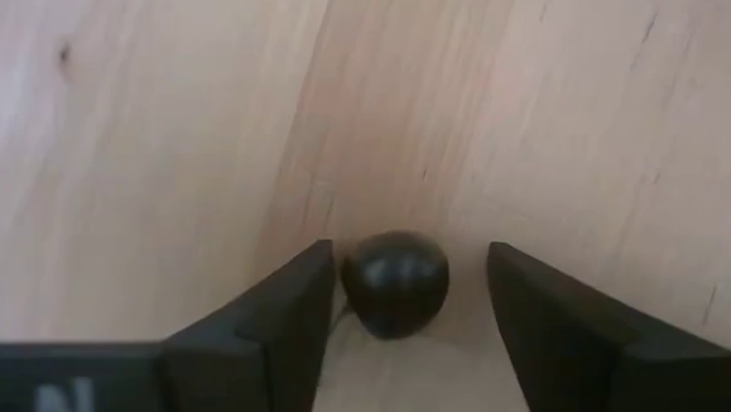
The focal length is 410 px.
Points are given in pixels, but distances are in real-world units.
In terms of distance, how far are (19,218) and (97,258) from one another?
0.025 m

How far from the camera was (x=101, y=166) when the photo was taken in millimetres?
116

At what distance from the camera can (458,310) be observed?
0.371 ft

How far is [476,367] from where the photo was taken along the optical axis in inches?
4.48

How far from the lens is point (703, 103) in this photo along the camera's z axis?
10.8 centimetres

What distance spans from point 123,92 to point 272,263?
63mm

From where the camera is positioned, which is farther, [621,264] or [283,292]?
[621,264]

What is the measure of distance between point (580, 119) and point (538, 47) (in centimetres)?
2.3

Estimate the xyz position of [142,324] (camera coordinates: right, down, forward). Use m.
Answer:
(-0.063, 0.033, 0.117)

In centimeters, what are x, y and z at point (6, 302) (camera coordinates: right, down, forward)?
(-10.2, 2.7, 11.9)

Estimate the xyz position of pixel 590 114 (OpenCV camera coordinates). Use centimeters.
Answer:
(6.2, -2.5, 10.9)

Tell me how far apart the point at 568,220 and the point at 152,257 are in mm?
117

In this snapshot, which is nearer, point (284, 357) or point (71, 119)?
point (284, 357)

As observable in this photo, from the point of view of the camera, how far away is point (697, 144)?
0.109 metres

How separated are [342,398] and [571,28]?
0.120 m

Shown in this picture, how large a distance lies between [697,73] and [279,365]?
5.07 inches

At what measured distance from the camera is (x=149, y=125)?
4.53 inches

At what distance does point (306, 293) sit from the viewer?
0.078 m

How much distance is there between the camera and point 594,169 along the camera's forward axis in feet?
0.362

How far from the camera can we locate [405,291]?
97 millimetres

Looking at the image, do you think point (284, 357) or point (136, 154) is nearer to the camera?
point (284, 357)
